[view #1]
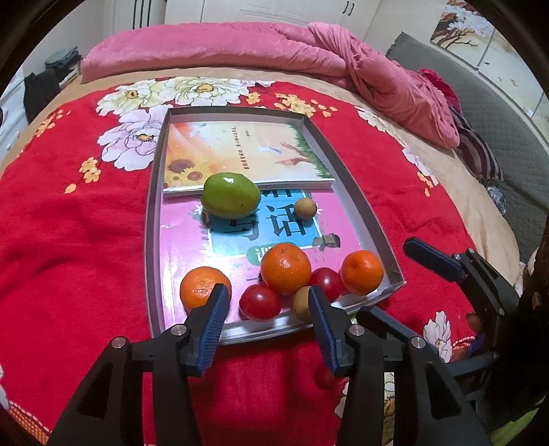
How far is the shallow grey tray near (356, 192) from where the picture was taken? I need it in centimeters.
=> 24.0
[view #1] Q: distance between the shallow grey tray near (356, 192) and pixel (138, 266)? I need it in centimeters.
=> 24.8
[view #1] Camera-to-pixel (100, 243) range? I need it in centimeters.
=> 15.8
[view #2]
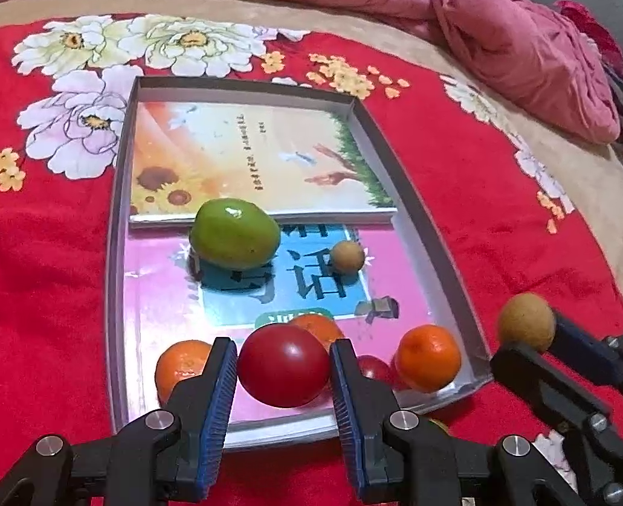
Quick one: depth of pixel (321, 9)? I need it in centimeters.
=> 61.3
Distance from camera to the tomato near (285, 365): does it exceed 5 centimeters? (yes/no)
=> Yes.
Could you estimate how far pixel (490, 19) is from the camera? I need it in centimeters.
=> 51.5
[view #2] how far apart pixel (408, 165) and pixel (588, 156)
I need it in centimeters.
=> 62.2
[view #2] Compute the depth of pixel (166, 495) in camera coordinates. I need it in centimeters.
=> 6.2
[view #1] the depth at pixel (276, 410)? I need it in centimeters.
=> 12.7
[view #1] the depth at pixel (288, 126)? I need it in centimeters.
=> 31.2
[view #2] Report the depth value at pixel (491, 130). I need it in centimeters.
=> 45.7
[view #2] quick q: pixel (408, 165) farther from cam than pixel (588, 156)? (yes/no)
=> No.
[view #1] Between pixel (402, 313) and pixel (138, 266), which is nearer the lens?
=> pixel (138, 266)
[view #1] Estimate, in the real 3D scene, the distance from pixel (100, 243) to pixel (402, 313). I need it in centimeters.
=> 32.6
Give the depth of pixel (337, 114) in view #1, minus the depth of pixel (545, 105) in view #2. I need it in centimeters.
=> -24.3
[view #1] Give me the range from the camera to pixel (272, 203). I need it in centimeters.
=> 22.6
